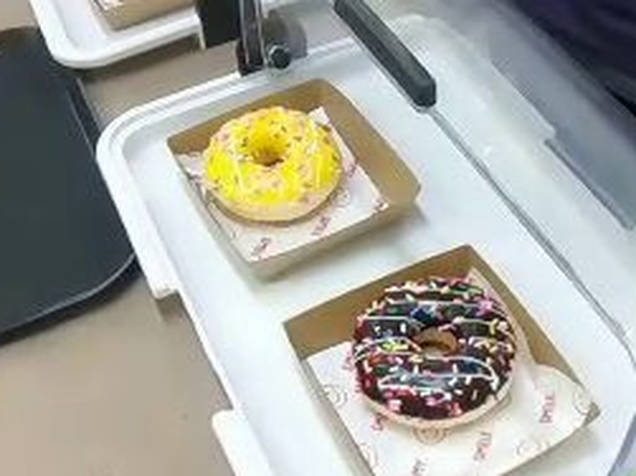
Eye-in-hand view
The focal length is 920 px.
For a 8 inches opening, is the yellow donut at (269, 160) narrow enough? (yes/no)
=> Yes.
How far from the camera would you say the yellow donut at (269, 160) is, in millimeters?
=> 642
